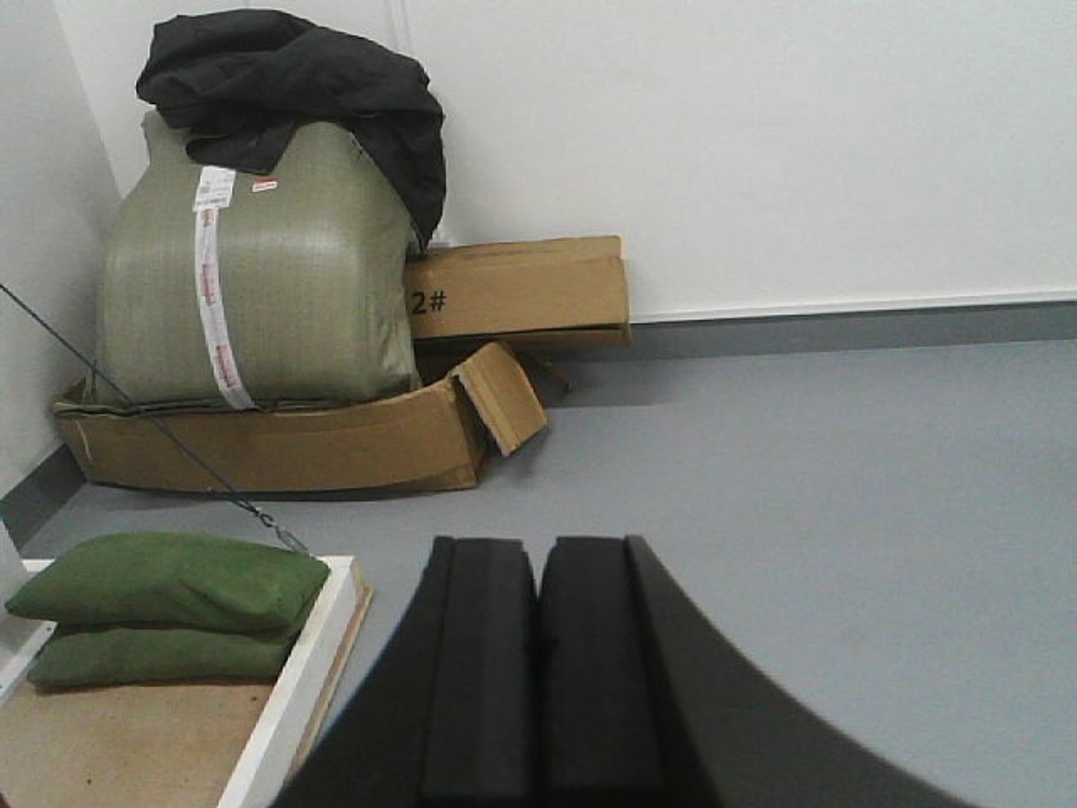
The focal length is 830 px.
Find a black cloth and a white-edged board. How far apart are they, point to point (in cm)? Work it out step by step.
Black cloth: at (295, 76), depth ≈ 163.0 cm
White-edged board: at (312, 675), depth ≈ 123.4 cm
Gap across the image ≈ 103.3 cm
Depth gap = 163.0 − 123.4 = 39.6 cm
Total distance = √(gap across the image² + depth gap²) = √(103.3² + 39.6²) = 110.6 cm
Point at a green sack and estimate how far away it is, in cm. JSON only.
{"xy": [254, 278], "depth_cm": 155.0}
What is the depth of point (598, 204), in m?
1.973
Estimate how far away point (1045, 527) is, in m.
1.439
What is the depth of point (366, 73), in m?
1.666
